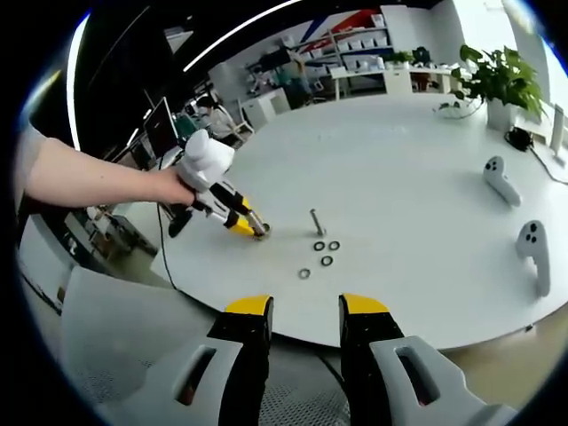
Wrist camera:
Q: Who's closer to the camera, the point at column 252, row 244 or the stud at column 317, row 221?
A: The stud at column 317, row 221 is closest.
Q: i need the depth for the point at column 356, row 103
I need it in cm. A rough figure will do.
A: That's 84cm.
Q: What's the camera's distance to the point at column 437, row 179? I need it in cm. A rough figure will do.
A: It's about 31cm away.
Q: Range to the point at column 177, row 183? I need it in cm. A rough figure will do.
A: About 24cm.
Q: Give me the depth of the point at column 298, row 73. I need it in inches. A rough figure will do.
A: I'd say 150in.
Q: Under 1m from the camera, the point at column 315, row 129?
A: Yes
